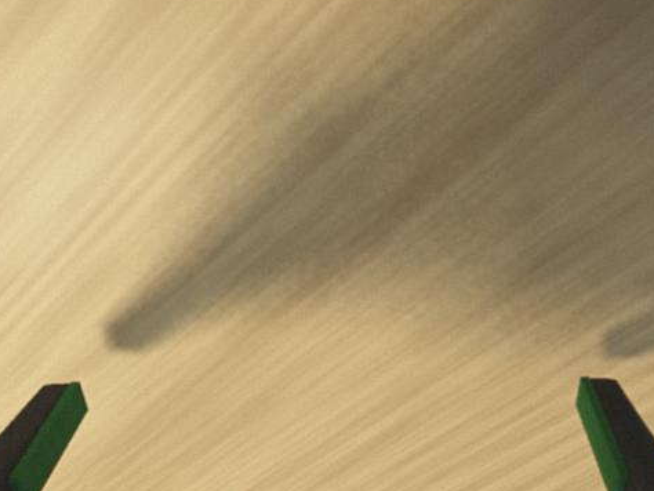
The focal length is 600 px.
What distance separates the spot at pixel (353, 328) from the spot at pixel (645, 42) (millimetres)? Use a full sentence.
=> A straight line from the spot at pixel (353, 328) to the spot at pixel (645, 42) would be 65 mm long.
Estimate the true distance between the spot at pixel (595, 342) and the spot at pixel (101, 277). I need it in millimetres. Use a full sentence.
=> The distance from the spot at pixel (595, 342) to the spot at pixel (101, 277) is 86 mm.
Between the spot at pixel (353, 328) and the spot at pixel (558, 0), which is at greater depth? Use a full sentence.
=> Looking at the spot at pixel (353, 328) and the spot at pixel (558, 0), the one further back is the spot at pixel (353, 328).
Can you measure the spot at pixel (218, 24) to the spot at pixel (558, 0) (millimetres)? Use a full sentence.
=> The spot at pixel (218, 24) and the spot at pixel (558, 0) are 45 mm apart.
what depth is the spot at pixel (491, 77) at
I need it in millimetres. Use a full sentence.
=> From the look of it, the spot at pixel (491, 77) is 80 mm from the camera.
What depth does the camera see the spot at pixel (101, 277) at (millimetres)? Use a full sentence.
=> The range from the camera to the spot at pixel (101, 277) is 107 mm.
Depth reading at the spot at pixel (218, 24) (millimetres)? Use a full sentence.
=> The spot at pixel (218, 24) has a depth from the camera of 81 mm.
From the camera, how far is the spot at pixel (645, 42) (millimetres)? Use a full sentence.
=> Along the camera's viewing axis, the spot at pixel (645, 42) is 75 mm out.
